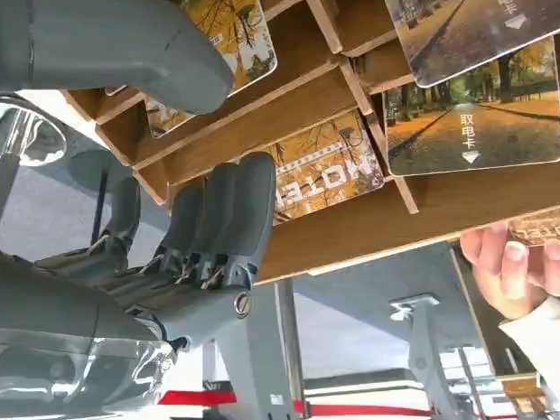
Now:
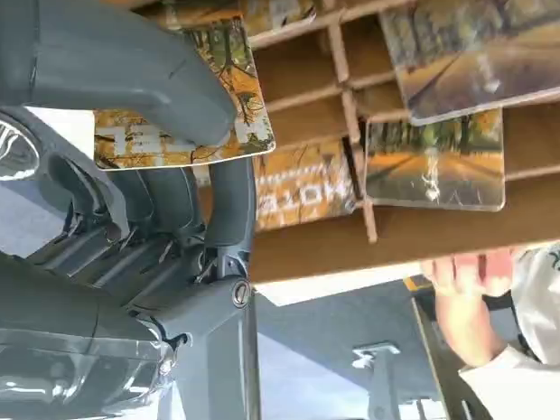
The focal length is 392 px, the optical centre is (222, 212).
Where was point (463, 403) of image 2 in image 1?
[507, 350]
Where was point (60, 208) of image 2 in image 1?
[91, 187]
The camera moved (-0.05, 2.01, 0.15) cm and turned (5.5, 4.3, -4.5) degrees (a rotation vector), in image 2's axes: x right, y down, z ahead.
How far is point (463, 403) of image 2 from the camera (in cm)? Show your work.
Same point in image 1: (507, 350)
Lens distortion: small
With the camera's turn undone = (507, 350) rotated by (-5.5, -4.3, 4.5) degrees = (462, 407)
Disparity in y = 407 - 403 = 4 px, too small to triangulate
Depth by eye ~ 205.2 cm
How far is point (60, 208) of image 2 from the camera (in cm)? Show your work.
Same point in image 1: (91, 187)
Lens distortion: small
With the camera's turn undone = (91, 187) rotated by (-5.5, -4.3, 4.5) degrees = (59, 213)
Disparity in y = 213 - 208 = 5 px, too small to triangulate
Depth by eye ~ 149.4 cm
